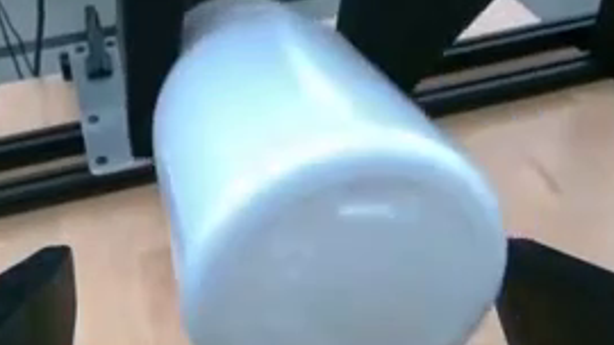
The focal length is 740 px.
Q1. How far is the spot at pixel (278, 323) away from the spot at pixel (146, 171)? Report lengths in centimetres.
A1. 47.6cm.

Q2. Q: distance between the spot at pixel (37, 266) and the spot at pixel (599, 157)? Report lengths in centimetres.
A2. 54.5cm.

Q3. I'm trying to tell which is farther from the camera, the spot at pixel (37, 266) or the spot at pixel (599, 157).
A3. The spot at pixel (599, 157).

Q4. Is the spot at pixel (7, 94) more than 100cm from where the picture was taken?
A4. No.

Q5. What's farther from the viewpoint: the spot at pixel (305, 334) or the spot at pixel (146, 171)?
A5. The spot at pixel (146, 171).

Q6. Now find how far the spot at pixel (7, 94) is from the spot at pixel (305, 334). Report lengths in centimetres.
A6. 62.4cm.

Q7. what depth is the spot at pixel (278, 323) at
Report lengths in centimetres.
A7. 8.5cm.

